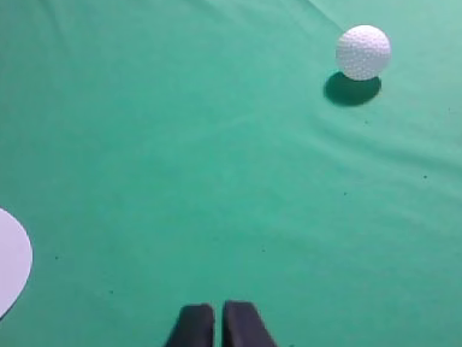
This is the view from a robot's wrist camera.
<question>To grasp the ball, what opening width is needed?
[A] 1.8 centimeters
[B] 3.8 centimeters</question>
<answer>B</answer>
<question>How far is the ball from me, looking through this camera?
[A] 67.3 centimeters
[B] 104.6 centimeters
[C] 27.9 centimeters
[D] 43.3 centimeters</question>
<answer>D</answer>
